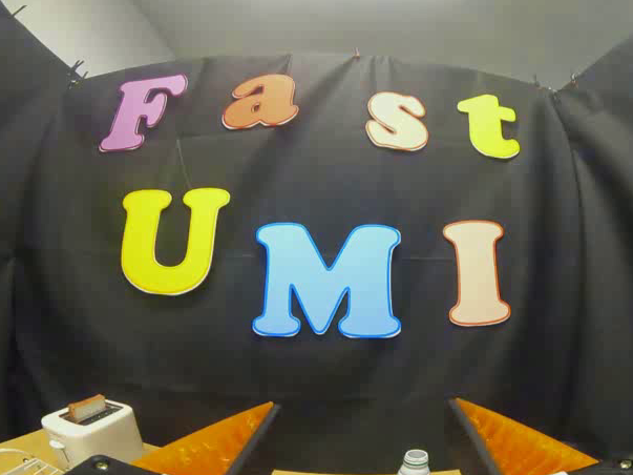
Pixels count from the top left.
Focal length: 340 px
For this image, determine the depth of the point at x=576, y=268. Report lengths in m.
Approximately 0.692 metres.
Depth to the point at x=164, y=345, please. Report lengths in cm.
Around 72.5 centimetres.
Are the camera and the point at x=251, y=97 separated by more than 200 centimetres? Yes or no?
No
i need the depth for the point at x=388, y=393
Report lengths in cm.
The camera is 68.4 centimetres from the point at x=388, y=393.
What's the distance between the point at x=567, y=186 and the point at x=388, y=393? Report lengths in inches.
About 30.7 inches.
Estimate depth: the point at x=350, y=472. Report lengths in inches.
Approximately 25.2 inches.
